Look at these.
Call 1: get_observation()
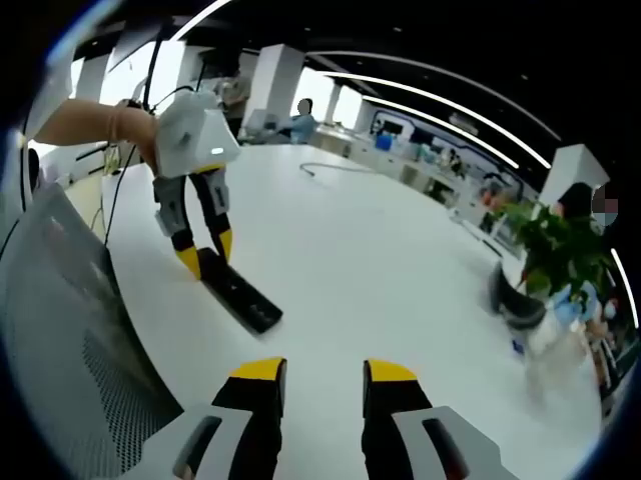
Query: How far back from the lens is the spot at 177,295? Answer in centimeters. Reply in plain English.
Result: 20.8 cm from the camera.
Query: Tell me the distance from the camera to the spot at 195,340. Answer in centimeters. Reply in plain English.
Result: Somewhere near 17.6 cm.
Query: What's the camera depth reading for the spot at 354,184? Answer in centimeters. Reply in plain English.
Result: Looks like 72.3 cm.
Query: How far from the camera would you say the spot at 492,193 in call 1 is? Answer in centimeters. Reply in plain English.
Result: Roughly 206.5 cm.
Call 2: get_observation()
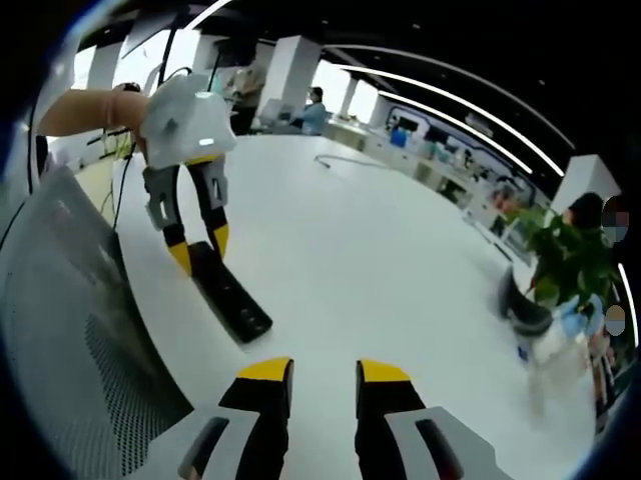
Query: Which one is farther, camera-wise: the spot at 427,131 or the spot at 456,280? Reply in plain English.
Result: The spot at 427,131 is the farther one.
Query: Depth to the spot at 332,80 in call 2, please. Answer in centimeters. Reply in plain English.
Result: That's 369.9 cm.
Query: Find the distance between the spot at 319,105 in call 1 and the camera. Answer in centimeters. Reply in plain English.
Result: 421.3 cm, roughly.
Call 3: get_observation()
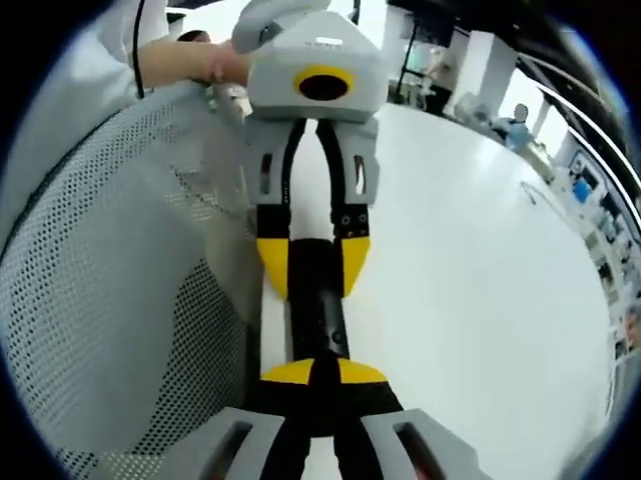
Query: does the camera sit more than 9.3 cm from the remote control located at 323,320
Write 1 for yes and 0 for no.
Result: 1
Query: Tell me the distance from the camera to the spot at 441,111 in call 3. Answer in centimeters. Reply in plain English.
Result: That's 169.5 cm.
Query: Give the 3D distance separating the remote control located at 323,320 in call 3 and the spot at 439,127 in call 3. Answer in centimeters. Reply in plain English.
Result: approx 68.0 cm
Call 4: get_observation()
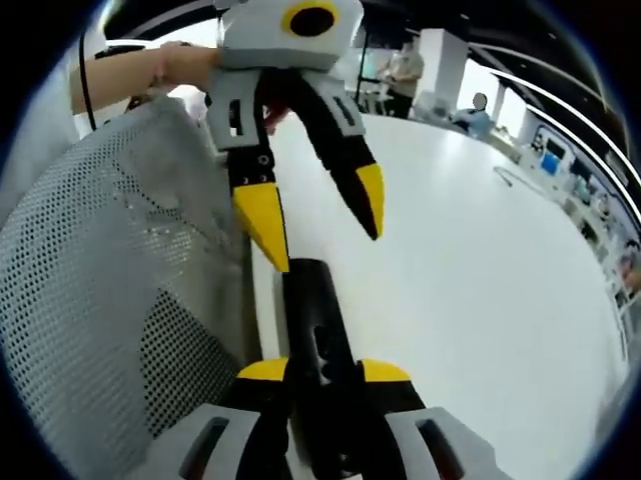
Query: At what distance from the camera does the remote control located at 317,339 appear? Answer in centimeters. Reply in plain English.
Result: Depth: 11.0 cm.
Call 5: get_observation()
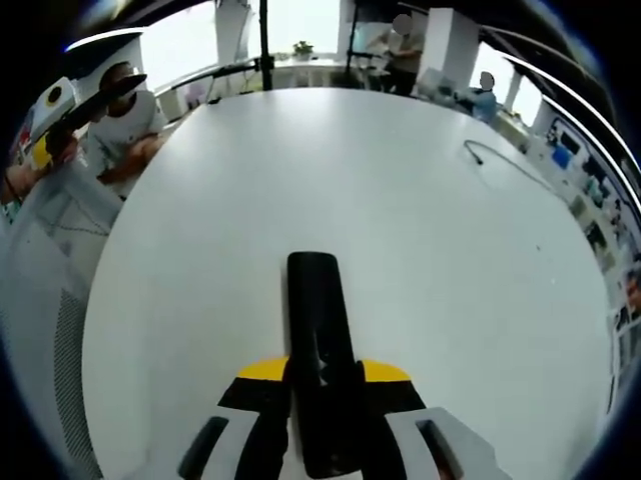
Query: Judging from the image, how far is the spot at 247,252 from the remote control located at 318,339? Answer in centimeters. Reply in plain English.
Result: Straight line: 9.7 cm.
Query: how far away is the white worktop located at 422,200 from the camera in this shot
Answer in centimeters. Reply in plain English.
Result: Roughly 21.9 cm.
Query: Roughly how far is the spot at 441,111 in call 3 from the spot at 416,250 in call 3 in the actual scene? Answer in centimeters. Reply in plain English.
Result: About 258.1 cm.
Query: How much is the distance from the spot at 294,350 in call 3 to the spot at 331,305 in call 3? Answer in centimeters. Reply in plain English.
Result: Straight line: 4.0 cm.
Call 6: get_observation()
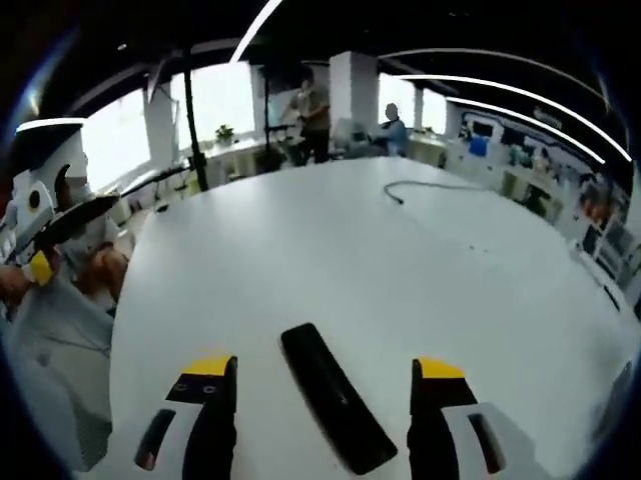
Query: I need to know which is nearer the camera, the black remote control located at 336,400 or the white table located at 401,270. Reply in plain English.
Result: That's the black remote control.
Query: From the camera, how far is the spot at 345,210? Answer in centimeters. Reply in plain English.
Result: The spot at 345,210 sits about 44.5 cm away.
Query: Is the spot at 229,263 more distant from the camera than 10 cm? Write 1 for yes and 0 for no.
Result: 1
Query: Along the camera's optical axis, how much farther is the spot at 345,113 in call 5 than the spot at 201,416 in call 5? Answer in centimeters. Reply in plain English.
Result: It's 27.6 cm deeper.
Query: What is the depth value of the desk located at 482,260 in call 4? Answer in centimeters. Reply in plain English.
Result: Roughly 19.2 cm.
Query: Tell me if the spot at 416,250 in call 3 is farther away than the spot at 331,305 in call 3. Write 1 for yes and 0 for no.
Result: 1
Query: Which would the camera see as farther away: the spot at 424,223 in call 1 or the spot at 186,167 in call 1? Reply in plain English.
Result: The spot at 424,223 in call 1, it's more distant.
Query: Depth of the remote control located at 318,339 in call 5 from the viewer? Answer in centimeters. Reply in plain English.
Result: The camera is 11.3 cm from the remote control located at 318,339 in call 5.
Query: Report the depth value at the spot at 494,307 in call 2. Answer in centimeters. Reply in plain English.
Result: It's 33.5 cm away.
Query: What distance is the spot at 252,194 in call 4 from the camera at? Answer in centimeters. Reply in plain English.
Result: About 9.6 cm.
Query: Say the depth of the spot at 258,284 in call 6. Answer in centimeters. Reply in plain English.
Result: 27.2 cm, roughly.
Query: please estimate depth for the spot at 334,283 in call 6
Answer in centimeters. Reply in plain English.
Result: Maybe 27.0 cm.
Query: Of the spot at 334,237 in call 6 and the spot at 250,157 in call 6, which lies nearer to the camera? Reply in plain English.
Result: Looks like the spot at 334,237 in call 6.
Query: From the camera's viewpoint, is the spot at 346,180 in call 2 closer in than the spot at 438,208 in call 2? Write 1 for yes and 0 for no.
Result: 1
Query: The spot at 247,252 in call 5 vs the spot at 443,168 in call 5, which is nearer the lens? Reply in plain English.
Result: Pretty sure it's the spot at 247,252 in call 5.
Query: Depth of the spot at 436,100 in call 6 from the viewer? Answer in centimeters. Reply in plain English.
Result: Its depth is about 381.7 cm.
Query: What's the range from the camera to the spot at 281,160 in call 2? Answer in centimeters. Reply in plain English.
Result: Roughly 61.2 cm from the viewpoint.
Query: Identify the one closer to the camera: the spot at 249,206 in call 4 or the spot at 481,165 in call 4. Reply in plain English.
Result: The spot at 249,206 in call 4 is the nearer one.
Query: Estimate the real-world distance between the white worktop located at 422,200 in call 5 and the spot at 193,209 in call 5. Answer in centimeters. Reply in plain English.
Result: roughly 25.7 cm
